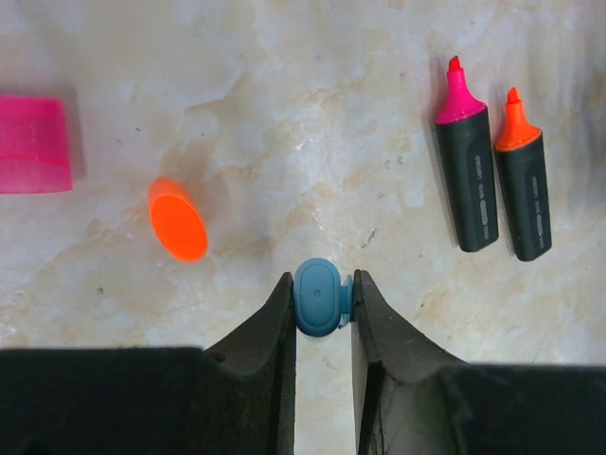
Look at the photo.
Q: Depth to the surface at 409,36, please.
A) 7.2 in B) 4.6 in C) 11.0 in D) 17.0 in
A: A
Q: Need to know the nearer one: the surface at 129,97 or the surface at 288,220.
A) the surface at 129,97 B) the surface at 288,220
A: A
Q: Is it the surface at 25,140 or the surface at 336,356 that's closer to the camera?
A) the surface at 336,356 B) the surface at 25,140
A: B
